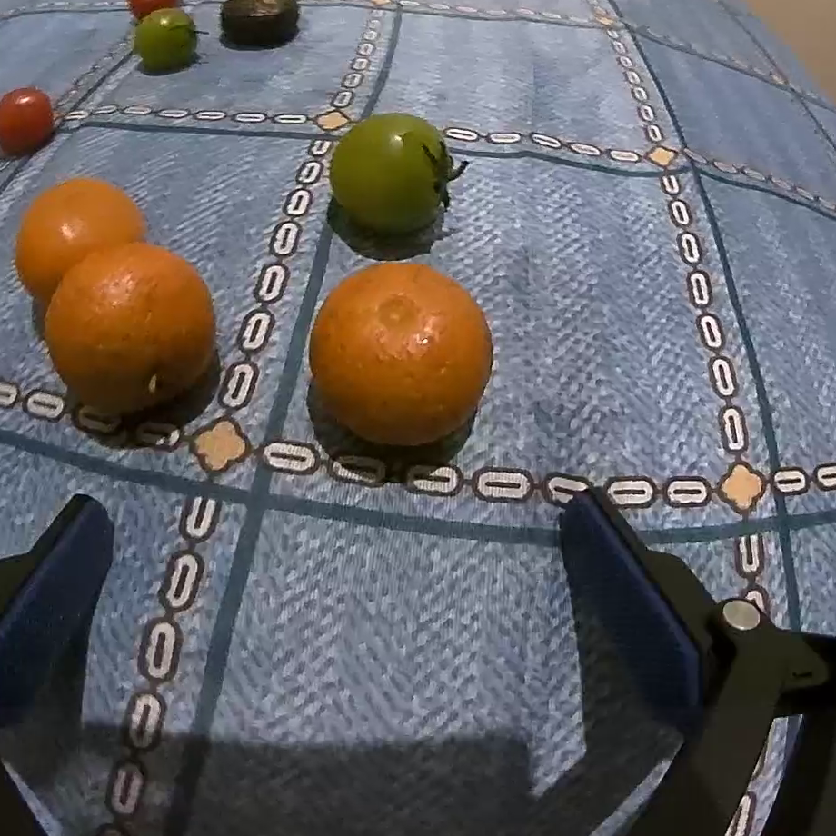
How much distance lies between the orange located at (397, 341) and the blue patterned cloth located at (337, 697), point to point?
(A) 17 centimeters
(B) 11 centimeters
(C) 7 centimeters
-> (C) 7 centimeters
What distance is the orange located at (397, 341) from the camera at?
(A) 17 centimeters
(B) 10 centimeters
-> (B) 10 centimeters
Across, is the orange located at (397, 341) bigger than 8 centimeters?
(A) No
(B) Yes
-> (A) No
